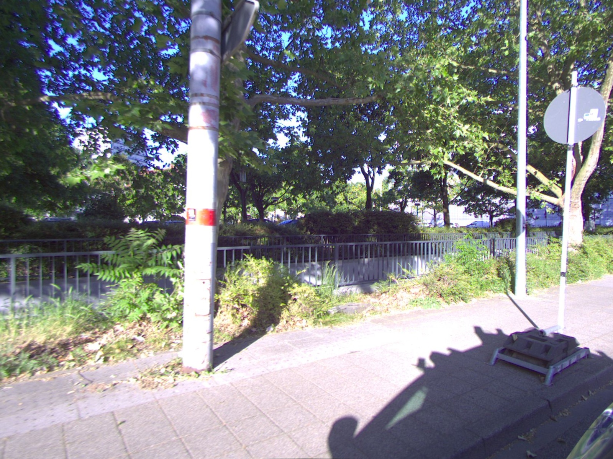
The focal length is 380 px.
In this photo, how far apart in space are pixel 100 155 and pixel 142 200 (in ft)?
23.3

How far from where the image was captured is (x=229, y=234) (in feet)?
36.5

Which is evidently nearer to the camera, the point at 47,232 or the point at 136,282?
the point at 136,282

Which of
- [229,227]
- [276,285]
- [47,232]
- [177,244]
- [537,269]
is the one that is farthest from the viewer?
[229,227]

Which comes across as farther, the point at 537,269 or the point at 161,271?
the point at 537,269

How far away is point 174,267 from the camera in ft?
35.7

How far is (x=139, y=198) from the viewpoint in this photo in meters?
11.8

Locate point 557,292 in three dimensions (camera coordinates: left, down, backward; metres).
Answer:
(-5.07, 1.22, -7.68)

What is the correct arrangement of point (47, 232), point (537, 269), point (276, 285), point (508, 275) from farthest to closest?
point (276, 285), point (47, 232), point (537, 269), point (508, 275)

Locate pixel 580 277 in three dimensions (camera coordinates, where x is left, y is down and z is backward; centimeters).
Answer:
(-679, 115, -940)

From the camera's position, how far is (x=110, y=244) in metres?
4.29

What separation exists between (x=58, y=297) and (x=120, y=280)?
5.52 meters

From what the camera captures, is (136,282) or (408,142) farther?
(408,142)

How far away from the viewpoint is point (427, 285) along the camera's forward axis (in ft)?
23.6

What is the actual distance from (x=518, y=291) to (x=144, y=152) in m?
10.5

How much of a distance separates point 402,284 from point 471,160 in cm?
2394

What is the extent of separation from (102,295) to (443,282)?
25.3ft

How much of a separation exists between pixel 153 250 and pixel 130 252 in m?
0.28

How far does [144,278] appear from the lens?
4471mm

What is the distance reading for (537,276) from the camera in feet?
27.9

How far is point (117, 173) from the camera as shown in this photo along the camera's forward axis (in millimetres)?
4888

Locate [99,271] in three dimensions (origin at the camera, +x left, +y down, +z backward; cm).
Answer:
(235, 46, -433)

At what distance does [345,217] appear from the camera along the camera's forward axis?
14.4 metres
